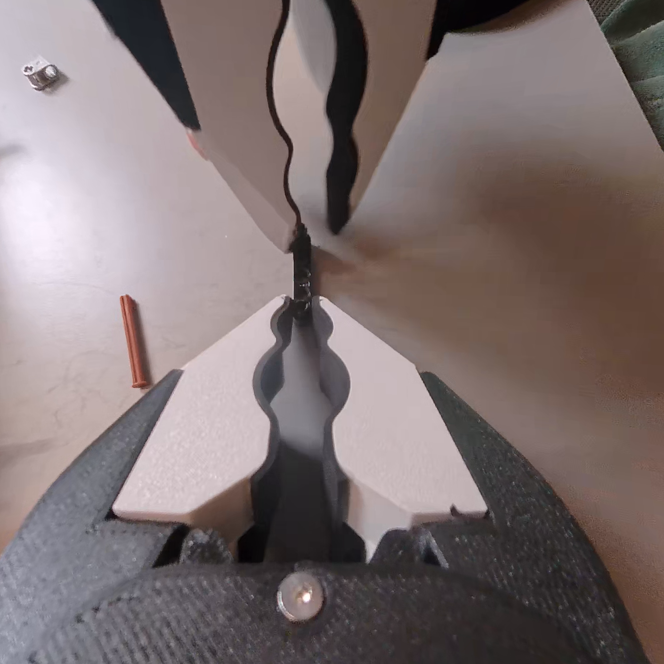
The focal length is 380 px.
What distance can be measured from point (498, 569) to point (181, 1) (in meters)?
0.11

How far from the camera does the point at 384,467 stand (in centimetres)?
7.3

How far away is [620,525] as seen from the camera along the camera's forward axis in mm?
137

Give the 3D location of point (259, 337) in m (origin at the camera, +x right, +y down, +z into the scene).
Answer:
(-0.021, 0.002, 0.107)

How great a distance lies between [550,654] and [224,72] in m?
0.12

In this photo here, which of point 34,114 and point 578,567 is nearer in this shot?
point 578,567

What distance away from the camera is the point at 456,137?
0.18 meters

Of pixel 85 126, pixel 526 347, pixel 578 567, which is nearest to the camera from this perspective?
pixel 578 567

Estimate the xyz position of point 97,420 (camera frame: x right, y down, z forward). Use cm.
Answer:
(-9.1, 3.4, 13.9)

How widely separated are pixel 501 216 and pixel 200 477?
163 mm

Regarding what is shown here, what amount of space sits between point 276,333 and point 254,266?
0.06 meters

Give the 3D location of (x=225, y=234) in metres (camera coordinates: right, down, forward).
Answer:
(-0.048, -0.043, 0.165)

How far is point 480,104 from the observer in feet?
0.62

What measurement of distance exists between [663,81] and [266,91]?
0.24 m

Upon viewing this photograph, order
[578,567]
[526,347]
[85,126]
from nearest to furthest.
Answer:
1. [578,567]
2. [526,347]
3. [85,126]

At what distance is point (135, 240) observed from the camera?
0.16 meters

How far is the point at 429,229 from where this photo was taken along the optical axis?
16.9cm

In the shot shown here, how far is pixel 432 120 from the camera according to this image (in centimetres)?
18.7

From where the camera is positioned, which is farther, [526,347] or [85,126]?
[85,126]

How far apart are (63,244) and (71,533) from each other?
0.15m

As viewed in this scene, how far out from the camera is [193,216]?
16.7 cm

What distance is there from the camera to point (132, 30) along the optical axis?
7.2cm
